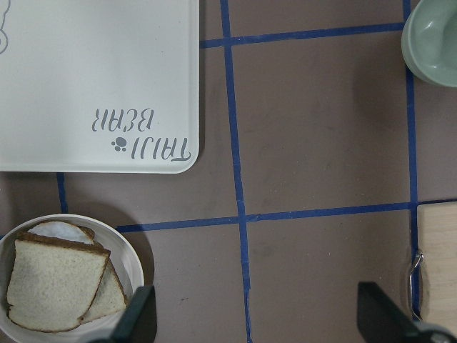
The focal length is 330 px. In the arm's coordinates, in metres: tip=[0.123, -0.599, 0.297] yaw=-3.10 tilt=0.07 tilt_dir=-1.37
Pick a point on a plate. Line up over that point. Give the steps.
Plate: pixel (124, 257)
Going straight down, the gripper lands at: (242, 204)
Error right in the picture ≈ -0.167 m
Error up in the picture ≈ -0.073 m
Picture right, in the arm's axes = (cos(yaw), sin(yaw)) = (cos(-3.10), sin(-3.10)) = (-0.999, -0.042)
Picture up, in the arm's axes = (-sin(yaw), cos(yaw)) = (0.042, -0.999)
Move = error right × picture right + error up × picture up = -0.167 × (-0.999, -0.042) + (-0.073) × (0.042, -0.999) = (0.164, 0.080) m
New position = tip + move = (0.123, -0.599) + (0.164, 0.080) = (0.287, -0.519) m
Distance to move = √(0.164² + 0.080²) = 0.182 m
Lined up before moving (within 0.02 m)? 0.182 ≥ 0.02, so no
